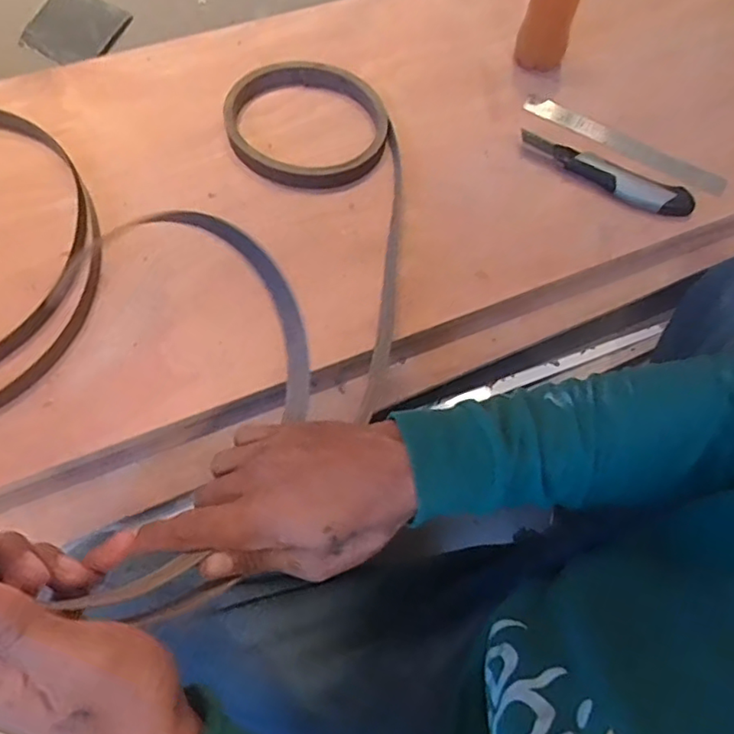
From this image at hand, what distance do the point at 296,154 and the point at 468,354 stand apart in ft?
0.94

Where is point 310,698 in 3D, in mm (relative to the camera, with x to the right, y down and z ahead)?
(-38, 224, 397)

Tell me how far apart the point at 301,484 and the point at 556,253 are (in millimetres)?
385

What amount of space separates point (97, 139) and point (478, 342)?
469mm

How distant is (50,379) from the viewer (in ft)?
1.72

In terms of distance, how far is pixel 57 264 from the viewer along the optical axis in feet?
1.88

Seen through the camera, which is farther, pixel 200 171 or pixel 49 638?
pixel 200 171

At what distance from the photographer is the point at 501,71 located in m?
0.69

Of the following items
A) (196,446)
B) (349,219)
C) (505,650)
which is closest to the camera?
(505,650)

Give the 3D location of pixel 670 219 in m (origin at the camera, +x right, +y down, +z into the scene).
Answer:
(0.314, -0.152, 0.608)

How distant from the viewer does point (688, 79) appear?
729 millimetres

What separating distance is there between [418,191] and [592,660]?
47.2cm

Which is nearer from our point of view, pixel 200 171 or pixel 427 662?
pixel 427 662

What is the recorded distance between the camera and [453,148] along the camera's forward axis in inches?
25.23

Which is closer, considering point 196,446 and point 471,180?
point 196,446

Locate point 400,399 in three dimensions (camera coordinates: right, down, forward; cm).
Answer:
(3.2, 3.1, 56.9)

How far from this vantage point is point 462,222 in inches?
24.29

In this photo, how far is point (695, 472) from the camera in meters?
0.36

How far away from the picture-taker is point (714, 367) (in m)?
0.38

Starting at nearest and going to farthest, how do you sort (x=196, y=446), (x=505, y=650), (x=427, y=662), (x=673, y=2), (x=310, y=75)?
1. (x=505, y=650)
2. (x=427, y=662)
3. (x=196, y=446)
4. (x=310, y=75)
5. (x=673, y=2)

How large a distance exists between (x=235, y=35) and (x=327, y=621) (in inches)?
25.81

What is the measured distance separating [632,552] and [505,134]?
0.45 metres

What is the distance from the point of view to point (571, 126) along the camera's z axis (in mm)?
660
